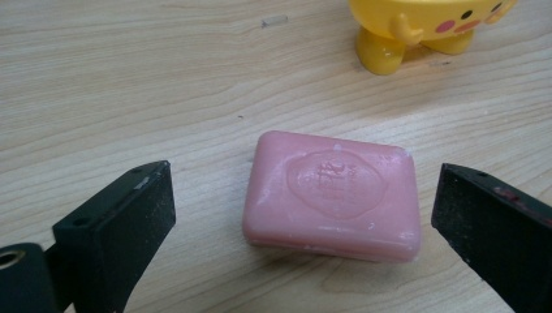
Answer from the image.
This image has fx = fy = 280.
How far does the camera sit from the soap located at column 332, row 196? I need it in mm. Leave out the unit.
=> 120
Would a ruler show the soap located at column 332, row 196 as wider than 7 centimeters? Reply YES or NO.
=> NO
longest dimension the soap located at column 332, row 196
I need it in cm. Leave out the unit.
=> 7.4
